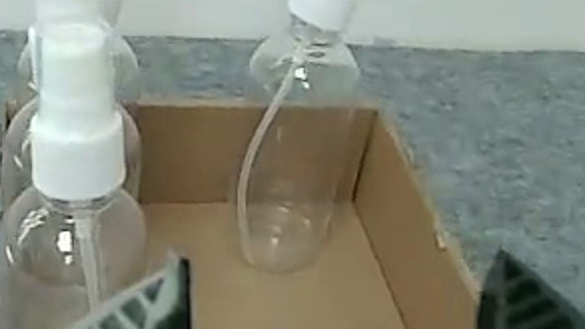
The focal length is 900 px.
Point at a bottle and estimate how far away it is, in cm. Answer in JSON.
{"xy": [304, 72], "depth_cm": 33.5}
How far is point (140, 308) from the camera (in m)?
0.114
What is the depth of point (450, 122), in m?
0.500
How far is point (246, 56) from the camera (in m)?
0.525
